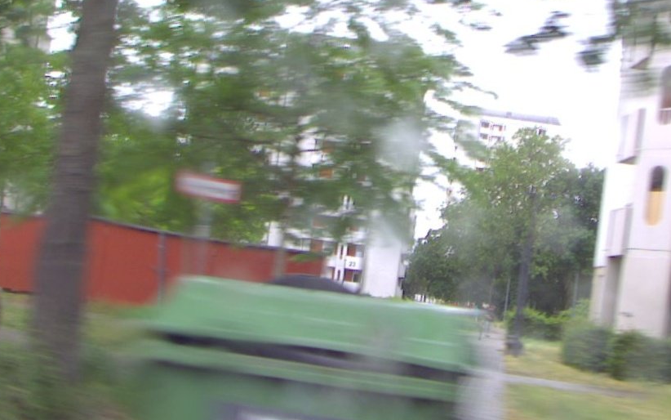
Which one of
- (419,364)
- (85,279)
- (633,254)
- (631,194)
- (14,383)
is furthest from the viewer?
(631,194)

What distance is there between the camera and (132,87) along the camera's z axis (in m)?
12.2

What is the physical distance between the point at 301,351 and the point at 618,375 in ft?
58.7

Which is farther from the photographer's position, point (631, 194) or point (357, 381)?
point (631, 194)

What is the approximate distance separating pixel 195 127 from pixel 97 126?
657cm

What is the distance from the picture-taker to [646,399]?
14.6 metres

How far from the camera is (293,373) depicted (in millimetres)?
2868

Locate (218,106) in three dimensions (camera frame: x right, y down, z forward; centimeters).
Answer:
(-169, -141, 1183)

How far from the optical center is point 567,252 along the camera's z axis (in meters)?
78.7

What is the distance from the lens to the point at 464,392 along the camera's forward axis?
114 inches

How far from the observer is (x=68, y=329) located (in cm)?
580

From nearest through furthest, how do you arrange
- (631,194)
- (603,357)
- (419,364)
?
1. (419,364)
2. (603,357)
3. (631,194)

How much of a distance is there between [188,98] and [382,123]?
2924 mm

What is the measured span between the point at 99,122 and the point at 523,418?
6.94m

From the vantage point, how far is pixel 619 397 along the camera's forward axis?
14.8 metres

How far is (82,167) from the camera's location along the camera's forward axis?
19.3 ft

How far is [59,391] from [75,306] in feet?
2.05

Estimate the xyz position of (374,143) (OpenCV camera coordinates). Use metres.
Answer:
(0.60, -0.96, 12.57)

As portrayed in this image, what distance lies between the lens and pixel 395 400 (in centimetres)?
285

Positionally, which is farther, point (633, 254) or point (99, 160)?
point (633, 254)

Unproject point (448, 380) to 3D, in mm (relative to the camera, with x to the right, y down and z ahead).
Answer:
(404, 582, 2825)

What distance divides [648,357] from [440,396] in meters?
17.9

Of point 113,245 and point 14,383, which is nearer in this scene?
point 14,383
